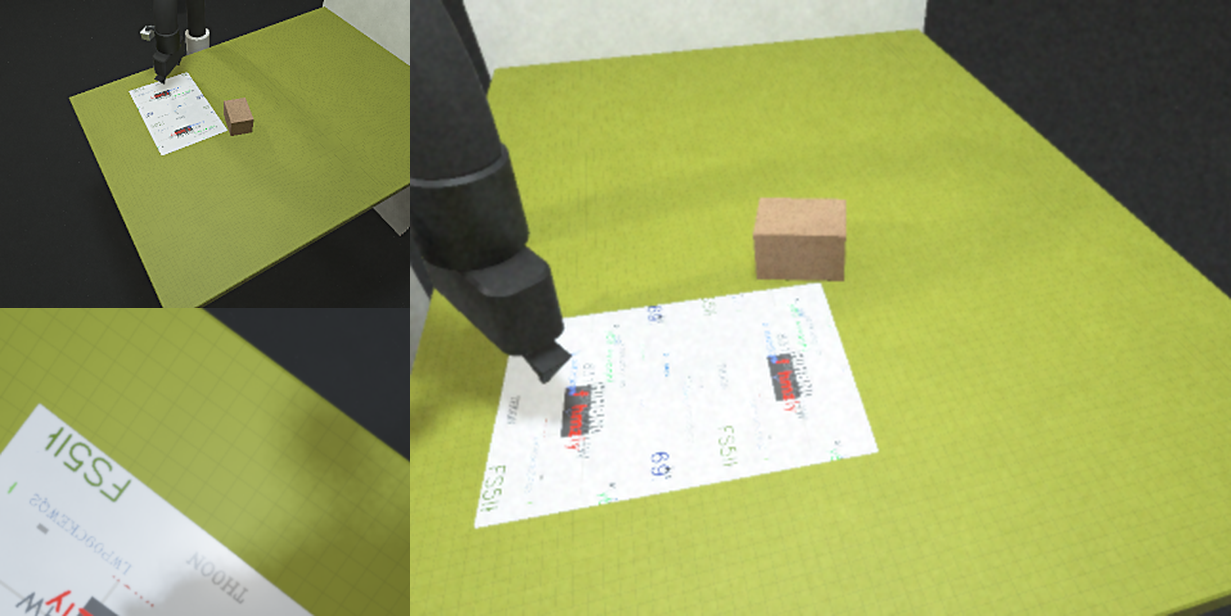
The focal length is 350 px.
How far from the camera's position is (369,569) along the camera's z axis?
0.449 feet

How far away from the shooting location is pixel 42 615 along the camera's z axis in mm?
163

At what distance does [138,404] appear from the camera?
167mm

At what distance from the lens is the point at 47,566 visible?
0.542ft

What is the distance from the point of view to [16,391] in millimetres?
177

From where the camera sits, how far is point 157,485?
16.1 centimetres

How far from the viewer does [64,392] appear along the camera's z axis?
173mm

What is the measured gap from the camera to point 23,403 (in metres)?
0.18

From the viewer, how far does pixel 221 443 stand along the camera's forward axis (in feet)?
0.52
